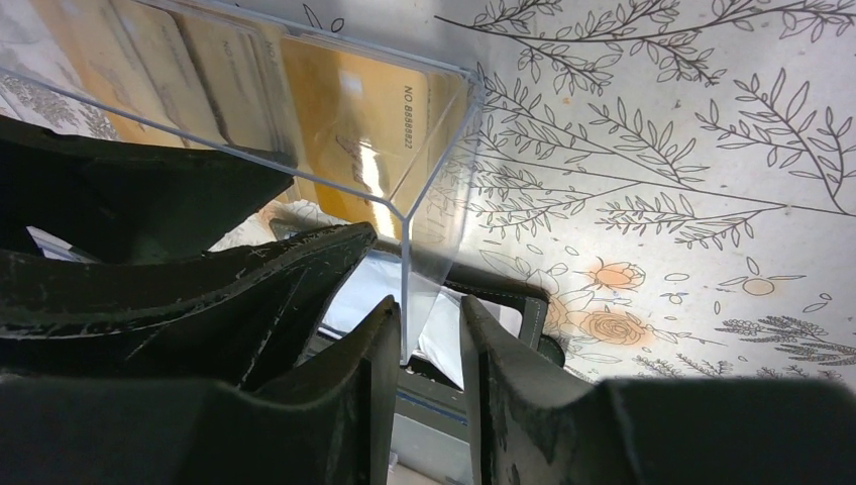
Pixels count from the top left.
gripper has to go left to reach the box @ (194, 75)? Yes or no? yes
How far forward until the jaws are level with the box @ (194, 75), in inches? 3.3 in
